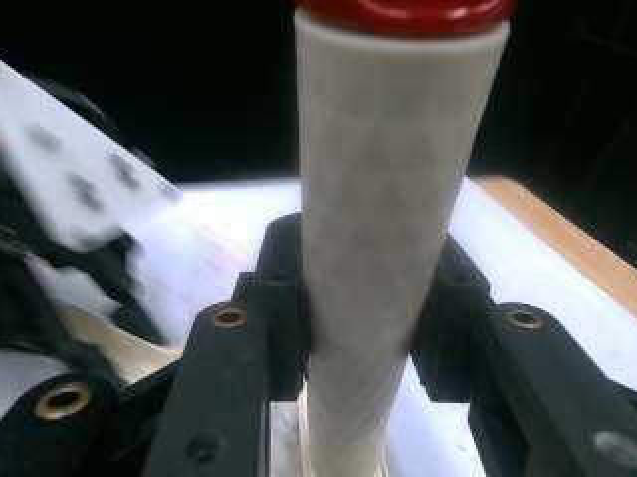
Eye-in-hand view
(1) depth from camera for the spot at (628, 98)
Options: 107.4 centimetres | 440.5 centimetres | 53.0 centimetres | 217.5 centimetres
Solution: 107.4 centimetres
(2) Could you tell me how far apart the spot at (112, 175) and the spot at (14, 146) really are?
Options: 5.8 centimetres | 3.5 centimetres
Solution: 3.5 centimetres
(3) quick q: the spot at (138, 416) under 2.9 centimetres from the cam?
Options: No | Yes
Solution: No
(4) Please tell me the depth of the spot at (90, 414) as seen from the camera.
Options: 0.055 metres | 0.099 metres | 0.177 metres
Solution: 0.055 metres
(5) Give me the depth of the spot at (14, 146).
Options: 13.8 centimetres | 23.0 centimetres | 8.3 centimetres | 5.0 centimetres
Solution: 13.8 centimetres
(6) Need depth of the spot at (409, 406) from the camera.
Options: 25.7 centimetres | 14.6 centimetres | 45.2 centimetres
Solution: 25.7 centimetres
